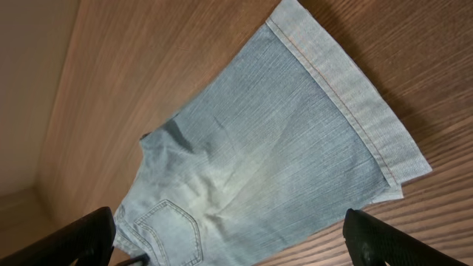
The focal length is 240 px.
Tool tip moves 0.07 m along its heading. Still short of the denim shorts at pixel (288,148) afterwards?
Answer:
yep
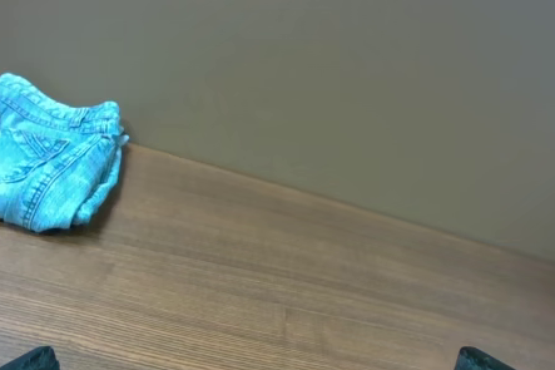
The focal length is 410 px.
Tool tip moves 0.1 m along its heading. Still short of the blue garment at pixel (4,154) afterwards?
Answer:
yep
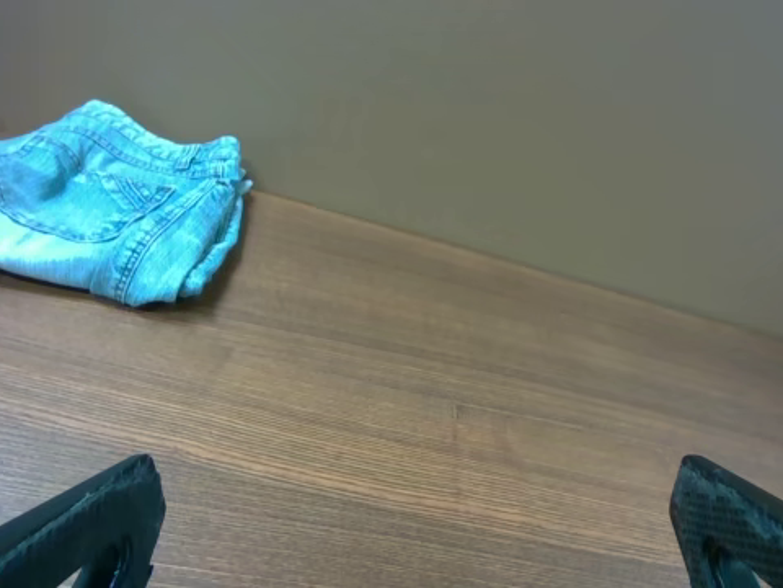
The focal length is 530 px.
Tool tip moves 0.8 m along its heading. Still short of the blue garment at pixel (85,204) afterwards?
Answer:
nope
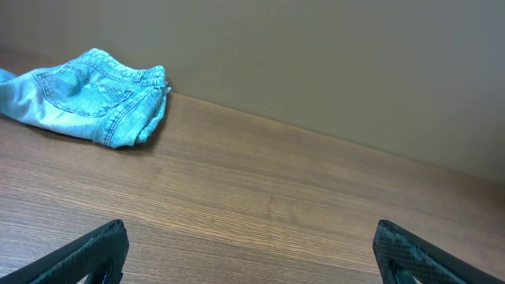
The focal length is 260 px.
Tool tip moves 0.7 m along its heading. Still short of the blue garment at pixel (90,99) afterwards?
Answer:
nope
